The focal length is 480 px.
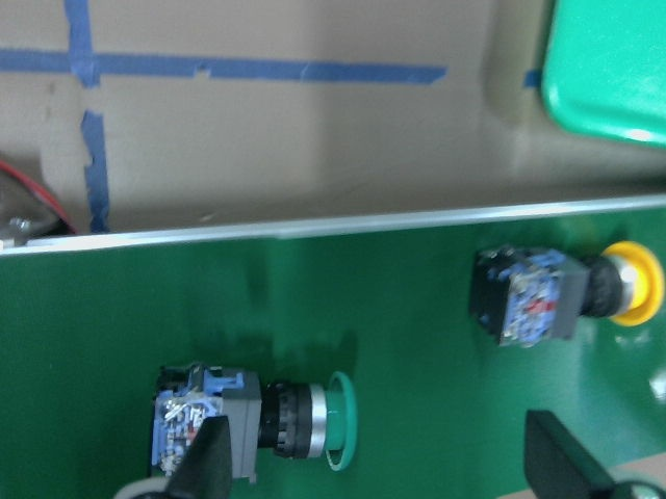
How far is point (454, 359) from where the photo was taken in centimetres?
22.8

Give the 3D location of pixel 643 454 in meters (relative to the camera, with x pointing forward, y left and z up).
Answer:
(0.280, -0.179, -0.119)

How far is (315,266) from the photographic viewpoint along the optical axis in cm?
19.8

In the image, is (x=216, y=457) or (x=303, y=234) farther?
(x=303, y=234)

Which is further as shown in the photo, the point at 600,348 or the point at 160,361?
the point at 600,348

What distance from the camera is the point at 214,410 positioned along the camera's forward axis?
7.44 inches

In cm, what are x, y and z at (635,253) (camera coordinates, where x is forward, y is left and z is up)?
(24.4, -15.2, -0.1)

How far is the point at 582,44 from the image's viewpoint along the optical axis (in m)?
0.294

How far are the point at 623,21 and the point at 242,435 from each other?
32.4cm

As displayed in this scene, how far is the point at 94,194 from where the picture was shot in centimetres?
23.7

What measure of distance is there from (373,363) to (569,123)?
0.179m

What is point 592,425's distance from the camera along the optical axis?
0.264 metres

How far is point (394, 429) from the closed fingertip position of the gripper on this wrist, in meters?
0.070

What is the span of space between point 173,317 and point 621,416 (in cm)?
24.5

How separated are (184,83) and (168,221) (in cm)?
7.0

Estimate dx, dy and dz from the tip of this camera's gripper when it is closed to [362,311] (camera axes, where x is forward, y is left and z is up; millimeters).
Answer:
(49, 1, 31)

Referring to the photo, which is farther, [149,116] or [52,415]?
[149,116]

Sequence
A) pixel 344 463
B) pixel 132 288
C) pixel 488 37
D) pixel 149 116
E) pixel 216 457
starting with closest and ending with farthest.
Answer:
pixel 216 457 → pixel 132 288 → pixel 344 463 → pixel 149 116 → pixel 488 37

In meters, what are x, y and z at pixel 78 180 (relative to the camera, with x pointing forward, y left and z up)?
(0.234, 0.125, 0.035)

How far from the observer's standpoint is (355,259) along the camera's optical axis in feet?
0.666

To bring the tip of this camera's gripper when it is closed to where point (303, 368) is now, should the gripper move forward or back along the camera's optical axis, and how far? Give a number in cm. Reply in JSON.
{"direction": "forward", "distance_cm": 4.7}

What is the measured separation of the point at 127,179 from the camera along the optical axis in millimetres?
240

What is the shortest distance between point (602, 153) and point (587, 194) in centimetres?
2.8

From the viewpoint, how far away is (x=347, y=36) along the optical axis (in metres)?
0.256

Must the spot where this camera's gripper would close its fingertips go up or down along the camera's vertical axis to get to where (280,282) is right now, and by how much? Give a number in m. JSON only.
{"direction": "up", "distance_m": 0.045}

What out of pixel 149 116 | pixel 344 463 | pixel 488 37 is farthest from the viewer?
pixel 488 37
